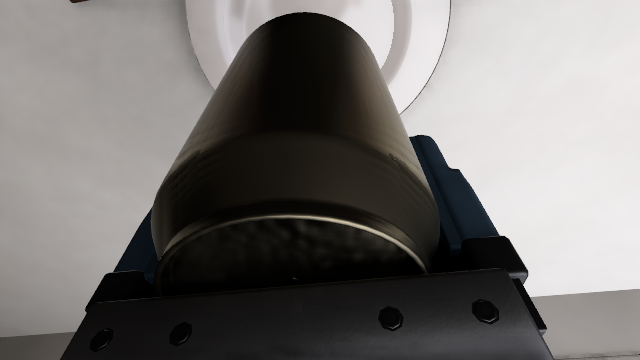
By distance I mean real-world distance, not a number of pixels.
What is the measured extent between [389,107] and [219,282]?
6.8cm

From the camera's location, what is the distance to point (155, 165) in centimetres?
36.7

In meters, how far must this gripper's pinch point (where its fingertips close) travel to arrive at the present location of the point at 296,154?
0.07

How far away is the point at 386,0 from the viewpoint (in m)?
0.25

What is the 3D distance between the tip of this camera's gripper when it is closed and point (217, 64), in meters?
0.20

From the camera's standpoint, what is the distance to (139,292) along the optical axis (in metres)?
0.08

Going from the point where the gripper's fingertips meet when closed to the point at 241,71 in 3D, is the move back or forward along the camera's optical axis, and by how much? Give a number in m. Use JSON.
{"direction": "back", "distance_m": 0.036}

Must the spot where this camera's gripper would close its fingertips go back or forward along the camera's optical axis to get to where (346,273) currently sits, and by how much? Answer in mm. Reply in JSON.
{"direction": "back", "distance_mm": 61}

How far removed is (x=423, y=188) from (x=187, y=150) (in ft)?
0.18

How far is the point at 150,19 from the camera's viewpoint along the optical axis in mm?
261

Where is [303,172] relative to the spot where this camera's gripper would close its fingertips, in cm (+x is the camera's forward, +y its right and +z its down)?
(-7.4, 0.1, -0.3)

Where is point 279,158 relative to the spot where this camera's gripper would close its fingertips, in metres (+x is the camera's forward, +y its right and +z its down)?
(-0.073, -0.003, -0.006)

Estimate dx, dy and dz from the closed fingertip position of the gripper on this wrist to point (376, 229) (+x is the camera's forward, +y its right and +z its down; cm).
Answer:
(-7.5, 1.5, 0.7)

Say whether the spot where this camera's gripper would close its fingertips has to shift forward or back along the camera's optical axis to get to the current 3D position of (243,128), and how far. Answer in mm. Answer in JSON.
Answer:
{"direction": "back", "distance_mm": 68}

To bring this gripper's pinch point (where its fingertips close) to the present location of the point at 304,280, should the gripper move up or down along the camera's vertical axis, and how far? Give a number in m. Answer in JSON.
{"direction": "down", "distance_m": 0.022}

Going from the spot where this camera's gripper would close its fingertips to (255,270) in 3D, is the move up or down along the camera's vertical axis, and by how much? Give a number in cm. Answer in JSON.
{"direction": "down", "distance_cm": 1.9}

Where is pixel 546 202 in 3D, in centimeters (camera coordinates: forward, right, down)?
(41.6, 31.5, 3.1)

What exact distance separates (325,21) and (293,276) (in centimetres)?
10.7

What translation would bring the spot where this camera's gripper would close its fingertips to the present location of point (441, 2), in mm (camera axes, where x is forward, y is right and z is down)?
(109, 102, -144)

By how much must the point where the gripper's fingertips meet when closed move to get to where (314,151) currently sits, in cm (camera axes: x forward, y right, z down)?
(-7.2, 0.3, -0.7)
